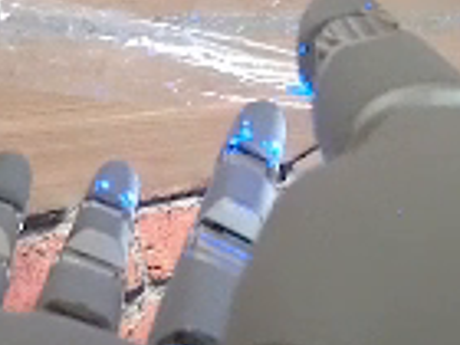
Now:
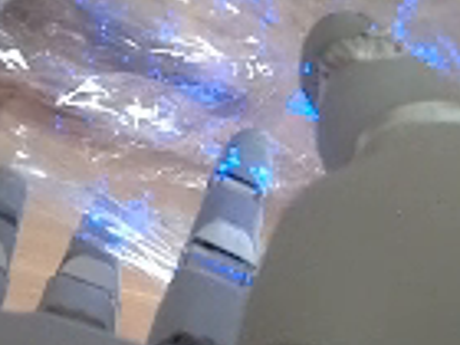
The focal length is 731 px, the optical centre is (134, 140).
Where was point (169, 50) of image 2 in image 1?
out of view
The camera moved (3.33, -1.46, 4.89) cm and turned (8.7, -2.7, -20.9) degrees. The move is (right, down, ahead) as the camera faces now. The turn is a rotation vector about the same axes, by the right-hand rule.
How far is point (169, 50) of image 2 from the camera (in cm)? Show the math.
In image 1: out of view, so can't triangulate
Estimated depth ≈ 16.7 cm
